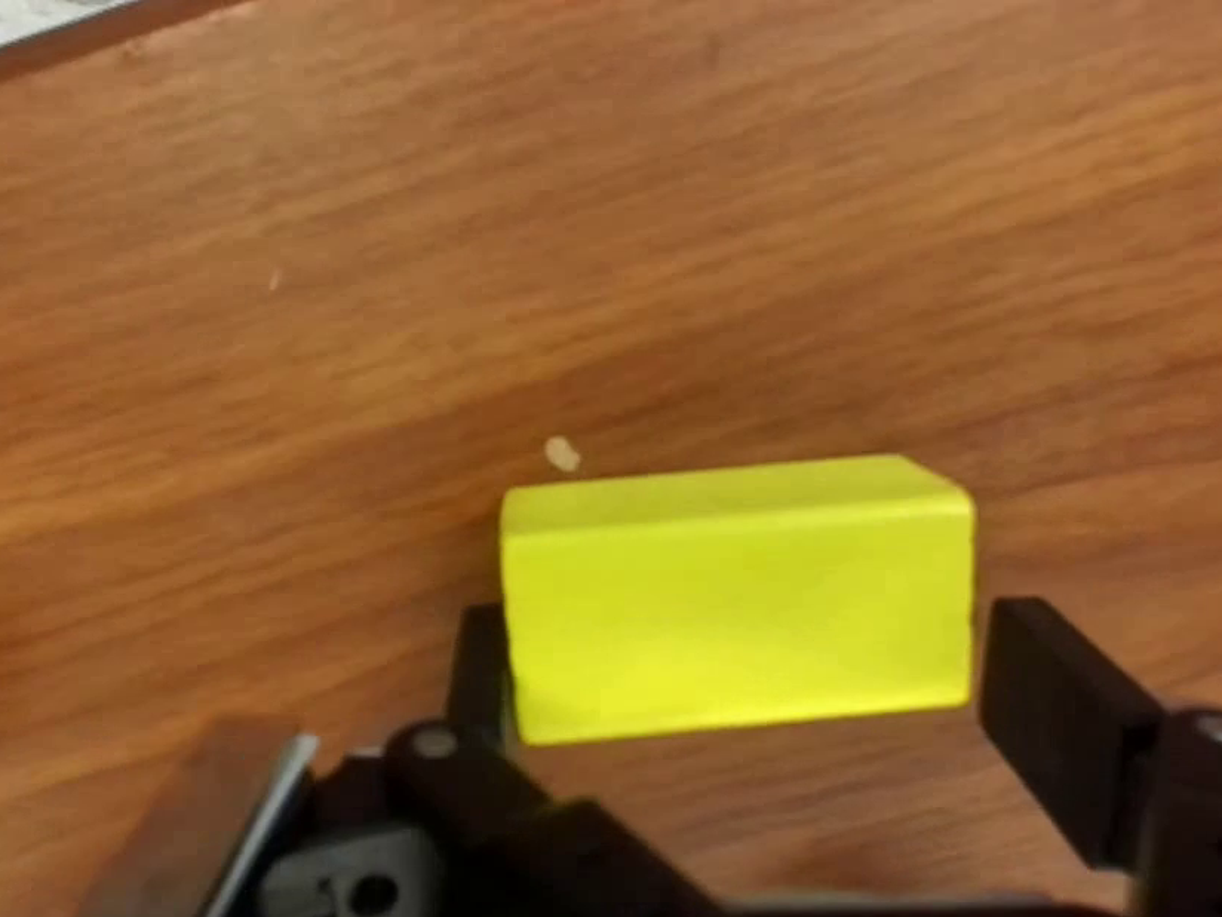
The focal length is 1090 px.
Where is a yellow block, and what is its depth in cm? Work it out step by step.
Location: (745, 595)
Opposite edges: (507, 617), (972, 577)
Size in the image = sqrt((972 - 507)^2 + (617 - 577)^2) = 467 px
Actual size: about 6.1 cm
Distance = focal length * actual size / size in the image = 1090 * 6.1 / 467 = 14.2 cm
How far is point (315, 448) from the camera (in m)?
0.164
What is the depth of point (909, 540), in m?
0.139
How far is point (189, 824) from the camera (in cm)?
10.3
